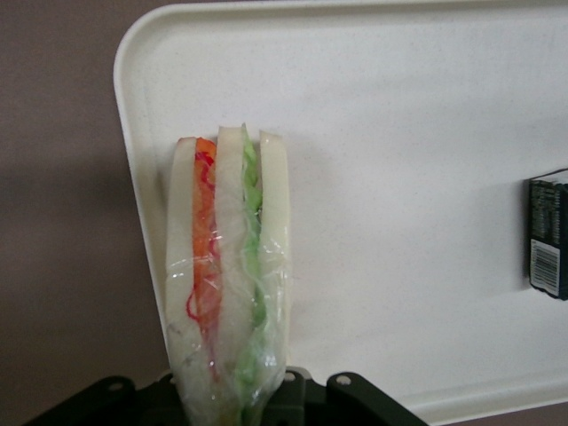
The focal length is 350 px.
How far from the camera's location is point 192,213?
0.416ft

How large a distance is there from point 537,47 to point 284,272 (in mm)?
195

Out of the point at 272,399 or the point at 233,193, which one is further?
the point at 233,193

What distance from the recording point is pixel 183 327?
106 millimetres

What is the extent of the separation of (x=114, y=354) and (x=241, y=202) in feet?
0.49

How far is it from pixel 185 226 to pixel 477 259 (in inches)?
7.44

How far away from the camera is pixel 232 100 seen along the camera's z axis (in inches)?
6.97

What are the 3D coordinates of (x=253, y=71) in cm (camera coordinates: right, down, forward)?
(-1.7, -7.4, 17.5)

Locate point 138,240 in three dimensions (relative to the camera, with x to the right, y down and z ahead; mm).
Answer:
(-82, 13, 192)

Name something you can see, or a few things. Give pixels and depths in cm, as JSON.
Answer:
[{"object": "sandwich", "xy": [230, 283], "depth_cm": 11.1}]

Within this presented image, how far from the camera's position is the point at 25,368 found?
0.20 m

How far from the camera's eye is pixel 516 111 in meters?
0.20

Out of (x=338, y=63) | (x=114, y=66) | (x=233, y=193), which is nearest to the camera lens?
(x=233, y=193)

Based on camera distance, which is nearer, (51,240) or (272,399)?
(272,399)

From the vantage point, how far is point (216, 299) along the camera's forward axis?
109 millimetres

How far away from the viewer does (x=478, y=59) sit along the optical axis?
0.19m

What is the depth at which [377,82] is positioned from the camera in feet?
0.61

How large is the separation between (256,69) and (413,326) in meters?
0.19
